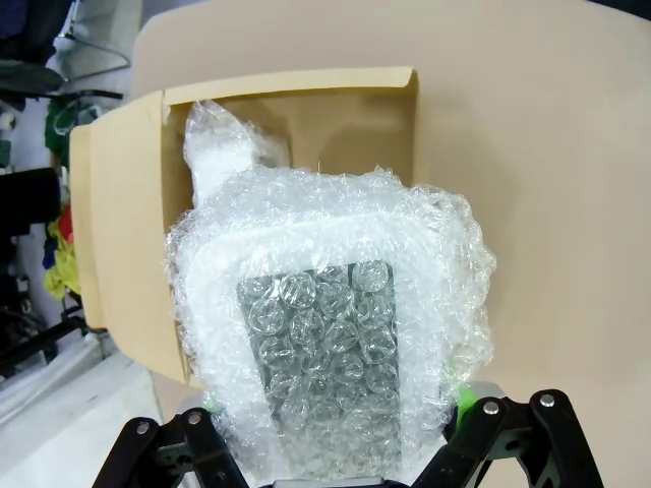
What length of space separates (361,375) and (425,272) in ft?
0.108

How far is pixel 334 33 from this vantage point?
0.933ft

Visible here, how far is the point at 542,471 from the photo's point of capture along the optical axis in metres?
0.076

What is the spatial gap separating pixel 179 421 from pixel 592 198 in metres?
0.332

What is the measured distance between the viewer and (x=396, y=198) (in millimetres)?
86

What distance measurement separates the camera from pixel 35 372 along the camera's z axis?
1246mm

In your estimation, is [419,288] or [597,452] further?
[597,452]

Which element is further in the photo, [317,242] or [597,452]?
[597,452]

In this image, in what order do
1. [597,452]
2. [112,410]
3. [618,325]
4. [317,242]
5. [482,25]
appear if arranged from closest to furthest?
[317,242]
[482,25]
[618,325]
[597,452]
[112,410]

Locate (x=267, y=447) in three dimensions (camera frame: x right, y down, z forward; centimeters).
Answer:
(-1.9, 6.1, 10.2)

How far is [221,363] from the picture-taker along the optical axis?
0.090 metres

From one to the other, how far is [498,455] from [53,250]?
1710 mm

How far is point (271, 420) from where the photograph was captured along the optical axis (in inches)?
3.84

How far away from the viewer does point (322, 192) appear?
0.090 metres

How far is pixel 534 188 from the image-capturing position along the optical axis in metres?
0.274

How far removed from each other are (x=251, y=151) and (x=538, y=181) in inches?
9.06

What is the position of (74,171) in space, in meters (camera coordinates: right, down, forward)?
(-0.281, -0.087, 0.332)
